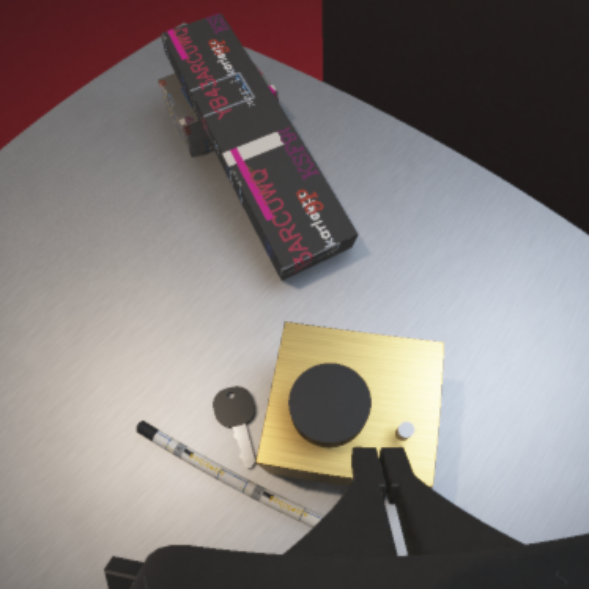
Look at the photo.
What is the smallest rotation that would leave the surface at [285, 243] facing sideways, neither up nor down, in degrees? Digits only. 76
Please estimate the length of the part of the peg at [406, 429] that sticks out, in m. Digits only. 0.010
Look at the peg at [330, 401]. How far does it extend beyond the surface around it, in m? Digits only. 0.016
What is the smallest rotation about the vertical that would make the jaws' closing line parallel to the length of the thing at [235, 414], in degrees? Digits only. 71
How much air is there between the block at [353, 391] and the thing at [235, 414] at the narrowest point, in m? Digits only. 0.008
